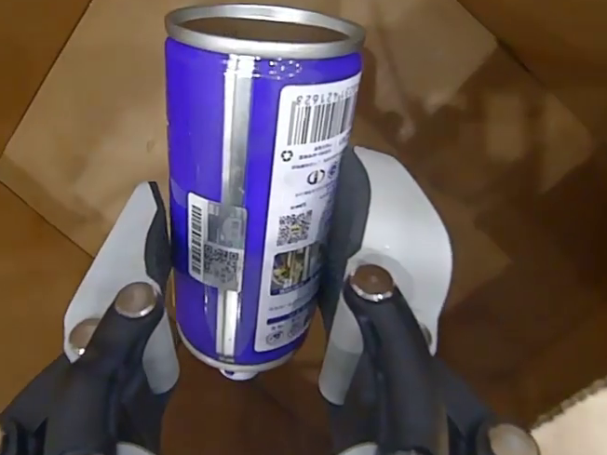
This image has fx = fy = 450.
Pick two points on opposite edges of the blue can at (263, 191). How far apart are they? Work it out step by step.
True size: about 3.8 cm
Endpoints: (170, 189), (333, 194)
Size in the image = sqrt((333 - 170)^2 + (194 - 189)^2) = 163 px
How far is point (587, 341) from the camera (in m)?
0.23
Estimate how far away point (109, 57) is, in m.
0.23
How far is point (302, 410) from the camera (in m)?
0.27
